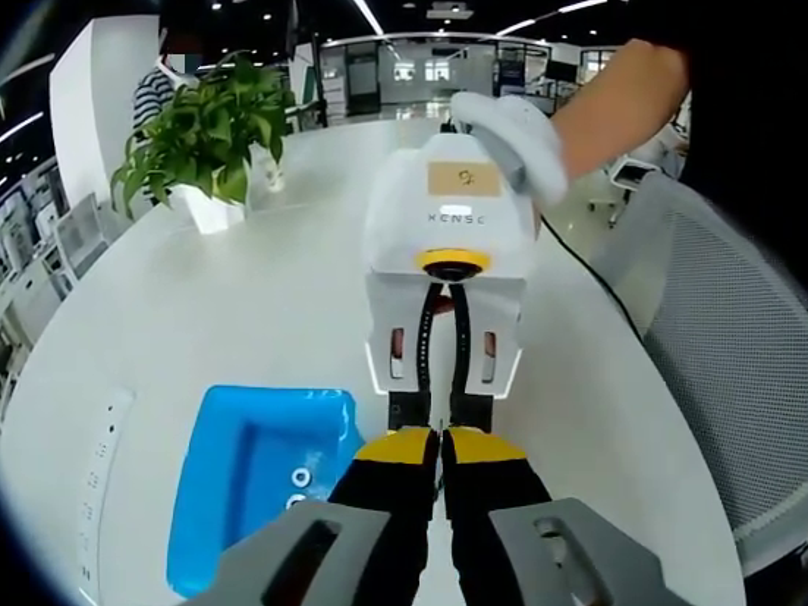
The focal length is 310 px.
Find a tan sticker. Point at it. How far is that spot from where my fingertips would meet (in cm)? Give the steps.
Where the fingertips would meet: pixel (446, 433), depth ≈ 11.6 cm
Tan sticker: pixel (449, 176), depth ≈ 10.2 cm
Ahead = object depth − fingertip depth = 10.2 − 11.6 = -1.4 cm
Right of the fingertips ≈ 0.1 cm
Down from the fingertips ≈ -9.7 cm
Distance = √(ahead² + right² + down²) = √((-1.4)² + 0.1² + (-9.7)²) = 9.8 cm
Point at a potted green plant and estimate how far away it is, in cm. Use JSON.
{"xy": [194, 151], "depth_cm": 35.9}
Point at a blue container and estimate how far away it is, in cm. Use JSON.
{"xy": [252, 435], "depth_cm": 20.0}
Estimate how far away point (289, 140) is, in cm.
129.4
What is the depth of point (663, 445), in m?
0.183
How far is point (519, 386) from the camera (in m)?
0.247
